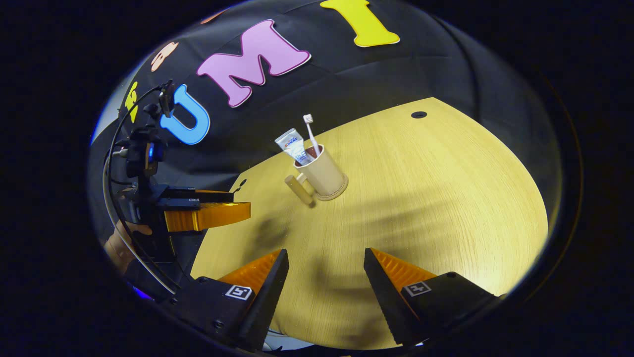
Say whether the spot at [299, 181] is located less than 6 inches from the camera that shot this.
Nope.
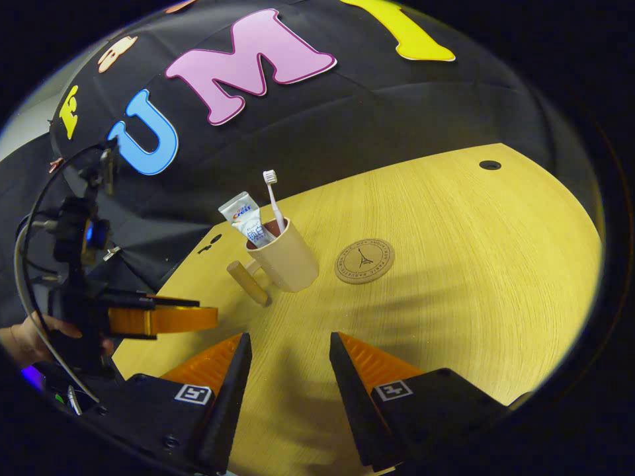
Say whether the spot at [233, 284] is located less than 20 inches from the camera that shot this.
Yep.
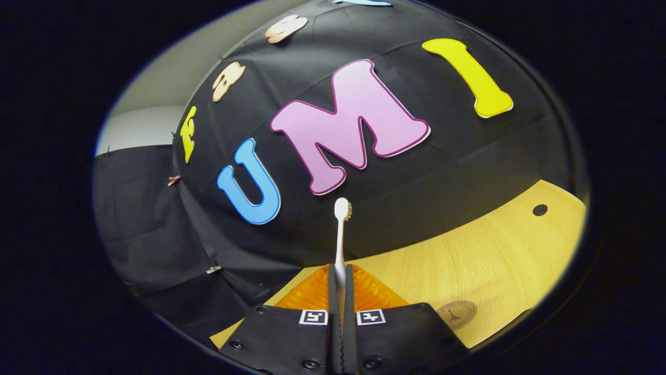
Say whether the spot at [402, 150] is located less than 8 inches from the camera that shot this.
Nope.
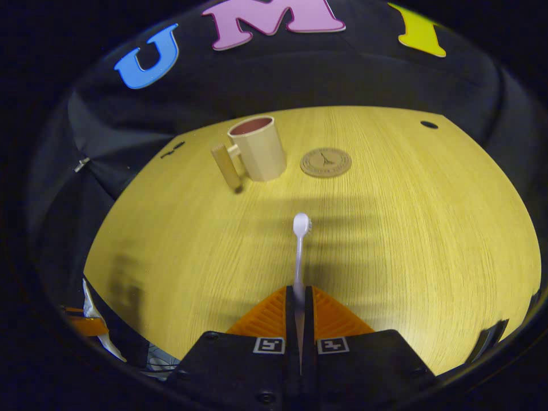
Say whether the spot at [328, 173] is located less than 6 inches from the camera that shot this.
Nope.
